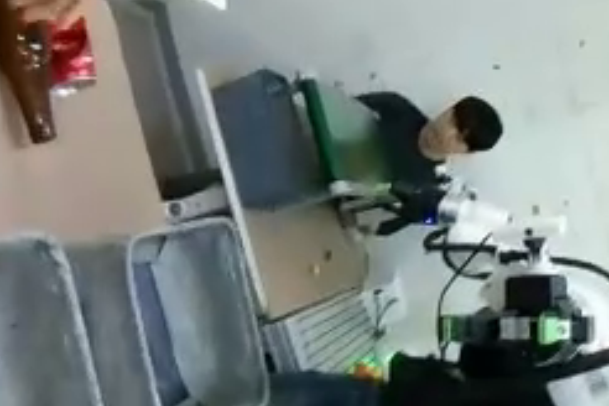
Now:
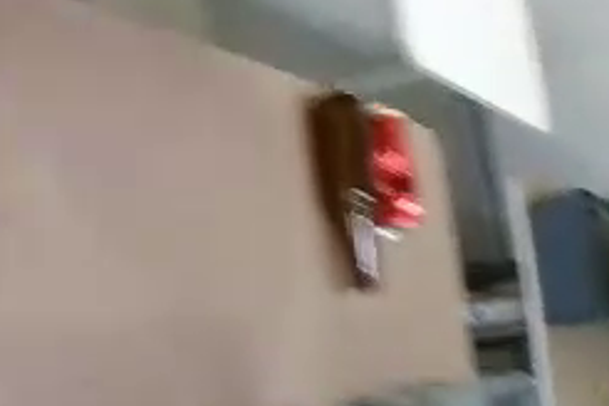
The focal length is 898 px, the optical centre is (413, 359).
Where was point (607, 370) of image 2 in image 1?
[314, 254]
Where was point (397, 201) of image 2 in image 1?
[72, 59]
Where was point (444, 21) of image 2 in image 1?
out of view
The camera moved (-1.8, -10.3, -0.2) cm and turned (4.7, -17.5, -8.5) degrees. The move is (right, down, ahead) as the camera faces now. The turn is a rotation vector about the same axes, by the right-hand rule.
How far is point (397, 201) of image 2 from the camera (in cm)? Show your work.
Match in image 1: (72, 59)
Lens distortion: too large to triangulate
Depth by eye ≈ 92.9 cm
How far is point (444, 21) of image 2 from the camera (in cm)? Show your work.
Match in image 1: out of view, so can't triangulate
Depth by eye ≈ 127.1 cm
